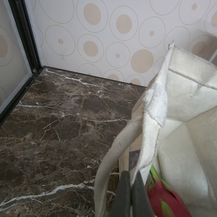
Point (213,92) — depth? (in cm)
16.7
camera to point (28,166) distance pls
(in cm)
30.7
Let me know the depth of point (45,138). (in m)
0.353
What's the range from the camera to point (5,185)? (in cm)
28.3
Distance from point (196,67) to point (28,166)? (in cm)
37.9
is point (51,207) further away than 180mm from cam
Yep
